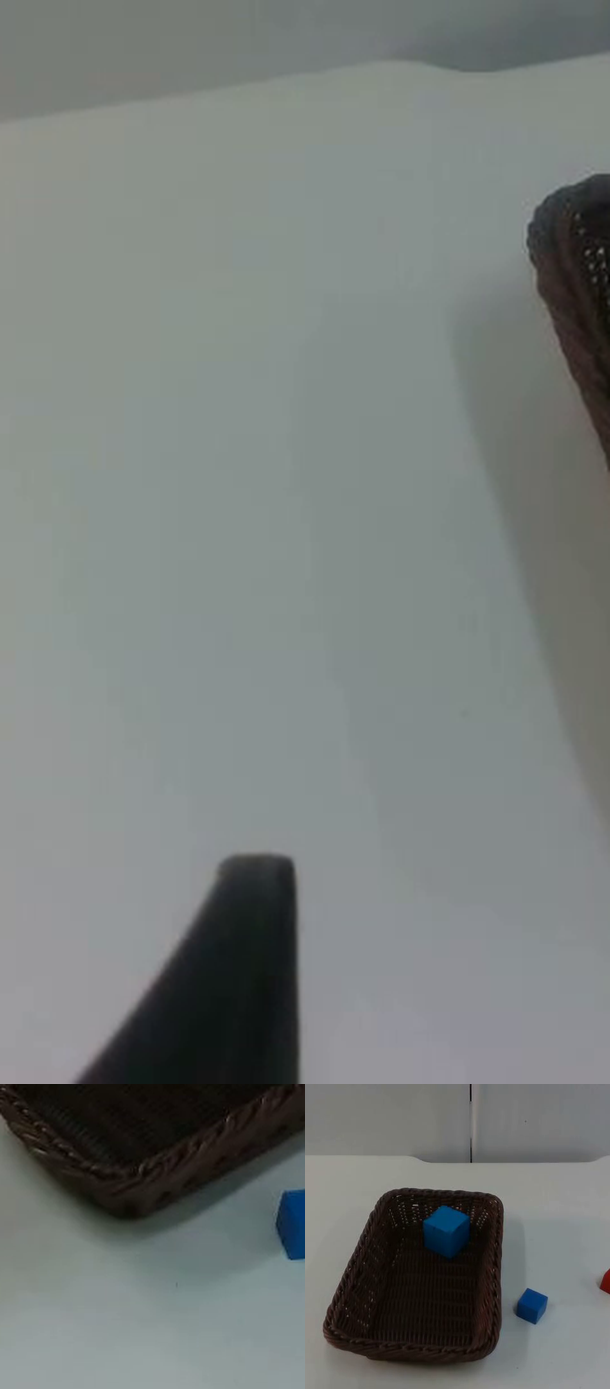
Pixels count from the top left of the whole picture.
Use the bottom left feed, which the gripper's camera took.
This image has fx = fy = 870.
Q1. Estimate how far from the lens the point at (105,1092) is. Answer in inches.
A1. Approximately 23.8 in.

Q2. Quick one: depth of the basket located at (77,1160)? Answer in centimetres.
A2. 48.6 cm from the camera.

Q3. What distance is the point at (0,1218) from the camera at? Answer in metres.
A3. The point at (0,1218) sits about 0.538 m away.

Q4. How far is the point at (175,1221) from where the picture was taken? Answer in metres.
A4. That's 0.540 m.

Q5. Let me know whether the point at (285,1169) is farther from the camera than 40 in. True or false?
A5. false

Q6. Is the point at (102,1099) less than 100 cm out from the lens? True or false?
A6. true

